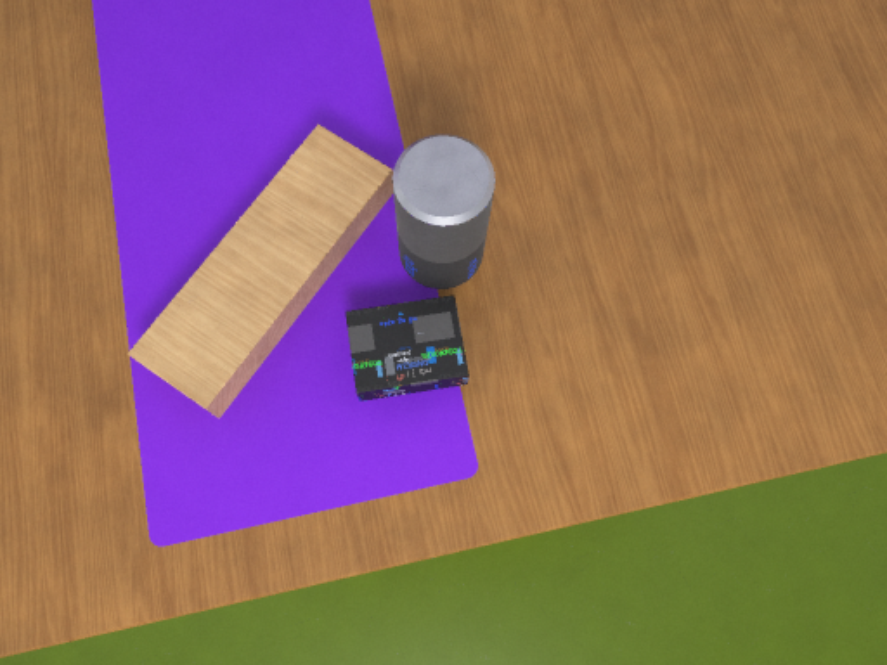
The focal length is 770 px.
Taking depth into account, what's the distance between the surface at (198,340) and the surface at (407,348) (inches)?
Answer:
5.8 inches
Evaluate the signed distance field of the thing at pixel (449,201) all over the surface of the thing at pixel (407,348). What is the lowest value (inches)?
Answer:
0.6 inches
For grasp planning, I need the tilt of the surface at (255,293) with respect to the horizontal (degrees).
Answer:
0 degrees
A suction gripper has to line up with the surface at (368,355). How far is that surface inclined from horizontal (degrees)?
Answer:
0 degrees
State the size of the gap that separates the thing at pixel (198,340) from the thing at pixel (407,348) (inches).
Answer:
1.4 inches
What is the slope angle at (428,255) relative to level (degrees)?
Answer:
90 degrees
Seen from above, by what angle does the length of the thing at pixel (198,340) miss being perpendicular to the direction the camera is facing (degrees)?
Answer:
56 degrees
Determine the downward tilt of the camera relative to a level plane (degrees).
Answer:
73 degrees
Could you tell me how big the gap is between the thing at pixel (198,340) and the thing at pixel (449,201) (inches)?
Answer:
1.1 inches
